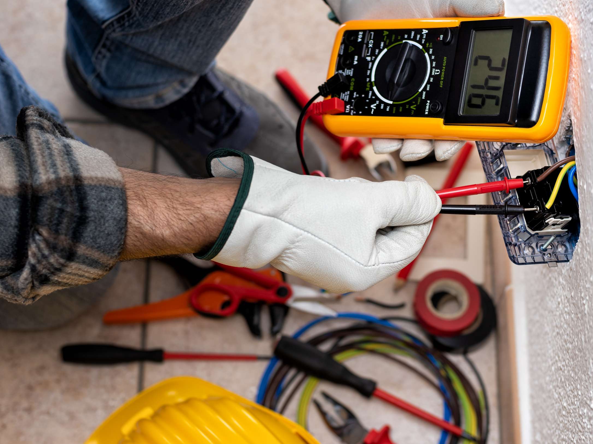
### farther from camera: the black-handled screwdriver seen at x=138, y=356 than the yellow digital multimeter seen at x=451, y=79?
Yep

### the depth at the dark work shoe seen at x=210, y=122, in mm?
Approximately 877 mm

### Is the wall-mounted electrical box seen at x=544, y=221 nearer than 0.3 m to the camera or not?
Nope

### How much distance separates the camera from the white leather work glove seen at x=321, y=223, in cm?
Approximately 59.1 cm

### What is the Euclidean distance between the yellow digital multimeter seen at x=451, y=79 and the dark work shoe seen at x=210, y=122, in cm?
Approximately 33.5 cm

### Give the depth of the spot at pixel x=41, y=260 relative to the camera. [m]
Approximately 0.554 m

